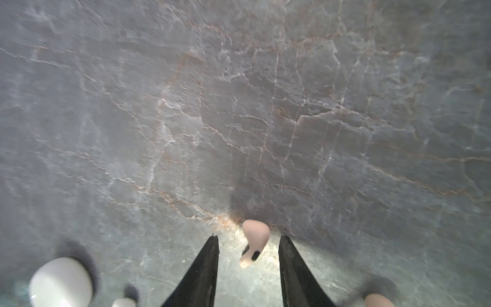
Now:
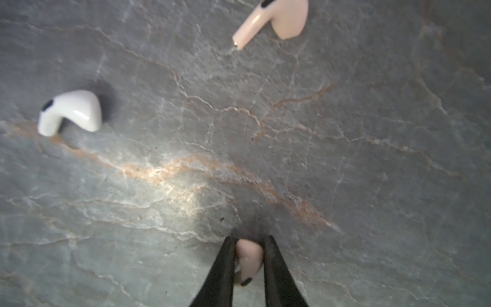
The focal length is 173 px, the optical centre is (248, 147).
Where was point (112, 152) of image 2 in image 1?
out of view
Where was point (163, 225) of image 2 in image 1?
out of view
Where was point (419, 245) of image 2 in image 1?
out of view
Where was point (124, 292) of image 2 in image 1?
out of view
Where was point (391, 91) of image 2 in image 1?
out of view
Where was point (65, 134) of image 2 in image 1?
out of view
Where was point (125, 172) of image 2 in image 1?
out of view
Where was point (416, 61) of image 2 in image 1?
out of view
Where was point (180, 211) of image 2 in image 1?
out of view
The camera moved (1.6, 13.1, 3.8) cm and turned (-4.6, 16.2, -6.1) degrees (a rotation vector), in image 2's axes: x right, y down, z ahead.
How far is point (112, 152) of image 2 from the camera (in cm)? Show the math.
Match in image 1: out of view, so can't triangulate
Depth by eye ≈ 8.6 cm
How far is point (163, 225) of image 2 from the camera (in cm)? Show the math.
Match in image 1: out of view, so can't triangulate
Depth by eye ≈ 9.4 cm
